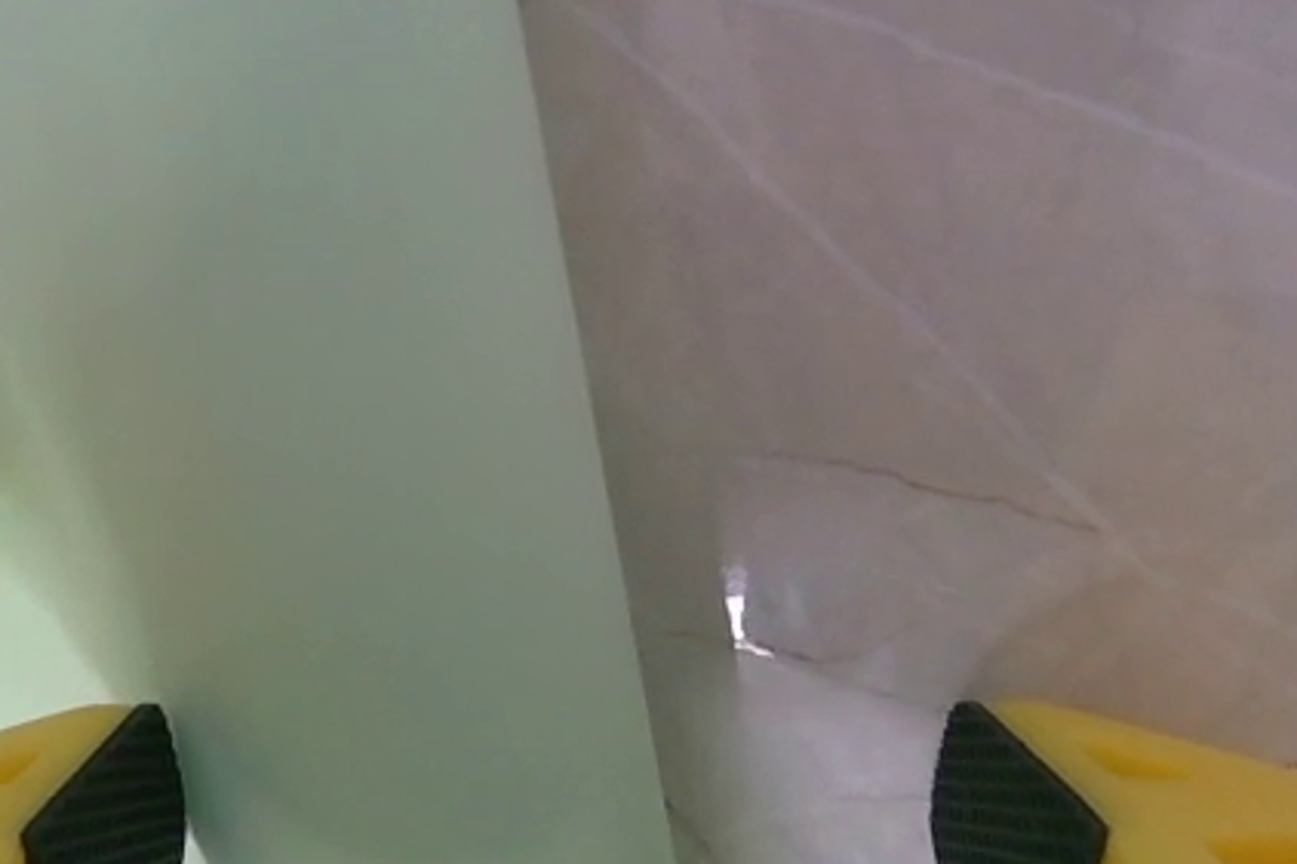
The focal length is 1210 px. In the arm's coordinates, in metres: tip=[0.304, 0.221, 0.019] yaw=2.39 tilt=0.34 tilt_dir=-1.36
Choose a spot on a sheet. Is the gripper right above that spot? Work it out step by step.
Sheet: at (152, 179)
Where the gripper would land: (576, 723)
Gap right in the image ≈ -0.034 m
Gap up in the image ≈ 0.044 m
Image right, in the arm's axes = (cos(yaw), sin(yaw)) = (cos(2.39), sin(2.39)) = (-0.731, 0.683)
Image up, in the arm's axes = (-sin(yaw), cos(yaw)) = (-0.683, -0.731)
Move = gap right × image right + gap up × image up = -0.034 × (-0.731, 0.683) + 0.044 × (-0.683, -0.731) = (-0.005, -0.055) m
New position = tip + move = (0.304, 0.221) + (-0.005, -0.055) = (0.299, 0.166) m
Distance to move = √((-0.005)² + (-0.055)²) = 0.055 m
Lined up (within 0.02 m)? 0.055 ≥ 0.02, so no
